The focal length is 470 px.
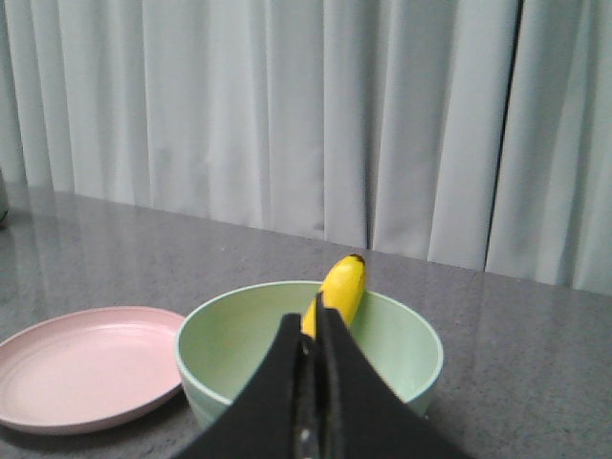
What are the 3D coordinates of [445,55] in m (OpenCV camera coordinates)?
(0.218, -0.249, 0.727)

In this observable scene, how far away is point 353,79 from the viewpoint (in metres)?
0.778

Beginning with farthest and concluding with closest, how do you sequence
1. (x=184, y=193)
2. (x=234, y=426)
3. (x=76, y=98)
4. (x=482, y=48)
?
(x=76, y=98)
(x=184, y=193)
(x=482, y=48)
(x=234, y=426)

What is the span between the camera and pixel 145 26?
0.941 metres

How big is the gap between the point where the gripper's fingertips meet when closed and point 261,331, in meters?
0.335

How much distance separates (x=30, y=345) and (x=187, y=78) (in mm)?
615

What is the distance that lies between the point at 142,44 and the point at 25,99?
42.3 centimetres

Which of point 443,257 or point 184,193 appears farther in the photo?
point 184,193

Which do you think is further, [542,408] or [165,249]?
[165,249]

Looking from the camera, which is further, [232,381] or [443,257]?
[443,257]

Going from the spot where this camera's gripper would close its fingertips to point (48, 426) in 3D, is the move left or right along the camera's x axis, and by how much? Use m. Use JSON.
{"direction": "left", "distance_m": 0.192}

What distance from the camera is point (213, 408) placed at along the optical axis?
0.930 ft

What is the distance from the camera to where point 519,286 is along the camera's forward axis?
70.9cm

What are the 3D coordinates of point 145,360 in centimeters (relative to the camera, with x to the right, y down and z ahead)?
(-15.9, 14.4, 48.0)

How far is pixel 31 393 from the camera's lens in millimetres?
425

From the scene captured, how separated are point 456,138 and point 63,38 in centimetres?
89.3

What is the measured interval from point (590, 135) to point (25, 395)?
0.742m

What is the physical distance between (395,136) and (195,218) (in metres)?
0.469

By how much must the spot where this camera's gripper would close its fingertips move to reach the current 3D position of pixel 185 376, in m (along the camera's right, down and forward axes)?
(-0.076, 0.067, 0.180)

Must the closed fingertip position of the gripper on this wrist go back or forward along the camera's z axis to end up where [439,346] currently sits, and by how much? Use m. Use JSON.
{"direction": "forward", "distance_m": 0.226}

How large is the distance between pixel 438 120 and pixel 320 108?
201mm

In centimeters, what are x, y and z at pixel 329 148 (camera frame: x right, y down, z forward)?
(4.6, -12.3, 82.4)

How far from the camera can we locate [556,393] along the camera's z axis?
18.08 inches

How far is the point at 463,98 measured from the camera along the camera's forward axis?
2.342ft

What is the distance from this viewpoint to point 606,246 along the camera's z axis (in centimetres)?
67.4

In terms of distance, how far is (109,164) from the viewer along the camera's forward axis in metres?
1.116

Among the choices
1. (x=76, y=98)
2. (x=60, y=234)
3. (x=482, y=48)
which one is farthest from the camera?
(x=76, y=98)
